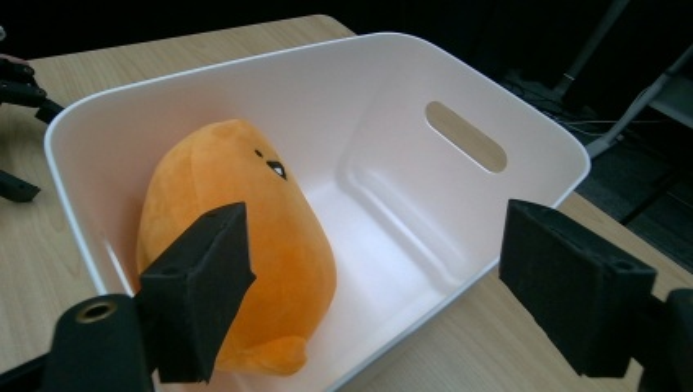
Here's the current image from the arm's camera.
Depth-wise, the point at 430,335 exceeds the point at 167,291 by 0.214 m.
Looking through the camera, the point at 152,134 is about 0.201 m away.
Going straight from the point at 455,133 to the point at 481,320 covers 0.249 m.
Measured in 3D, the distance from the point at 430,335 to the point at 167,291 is 0.253 m.
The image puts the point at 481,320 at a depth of 0.292 m.
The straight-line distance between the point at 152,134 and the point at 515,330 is 0.303 m.
